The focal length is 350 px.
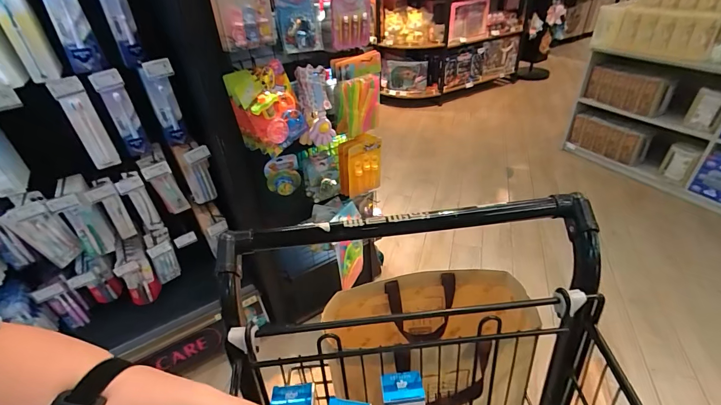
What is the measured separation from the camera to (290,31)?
0.931m

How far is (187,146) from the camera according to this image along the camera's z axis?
1.244 m

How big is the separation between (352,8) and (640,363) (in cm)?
188.9

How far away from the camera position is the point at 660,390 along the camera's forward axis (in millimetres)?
1456

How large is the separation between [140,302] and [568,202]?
1.496 m

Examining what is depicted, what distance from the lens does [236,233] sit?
0.451m

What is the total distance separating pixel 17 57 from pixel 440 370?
3.938 ft

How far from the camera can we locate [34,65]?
899 millimetres

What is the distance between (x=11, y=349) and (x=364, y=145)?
105.6cm

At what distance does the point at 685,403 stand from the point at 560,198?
1581mm

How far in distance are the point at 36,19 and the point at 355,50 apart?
822 millimetres

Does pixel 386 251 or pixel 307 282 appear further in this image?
pixel 386 251

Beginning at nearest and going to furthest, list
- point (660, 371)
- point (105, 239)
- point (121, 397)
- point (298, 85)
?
point (121, 397), point (298, 85), point (105, 239), point (660, 371)

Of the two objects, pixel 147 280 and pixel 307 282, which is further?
pixel 307 282

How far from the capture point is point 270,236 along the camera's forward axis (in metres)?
0.459

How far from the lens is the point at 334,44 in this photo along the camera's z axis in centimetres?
107.2

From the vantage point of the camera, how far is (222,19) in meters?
0.831

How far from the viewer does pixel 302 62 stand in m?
1.045

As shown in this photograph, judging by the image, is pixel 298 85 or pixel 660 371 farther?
pixel 660 371

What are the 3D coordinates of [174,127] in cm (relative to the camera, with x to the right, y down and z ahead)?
(-59.4, -23.9, 112.3)

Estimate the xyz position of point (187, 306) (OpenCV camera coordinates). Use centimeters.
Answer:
(-67.8, 40.7, 138.1)

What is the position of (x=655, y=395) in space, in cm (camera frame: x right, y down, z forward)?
(121.7, 79.6, 145.3)

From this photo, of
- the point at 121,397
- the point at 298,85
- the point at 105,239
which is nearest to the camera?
the point at 121,397
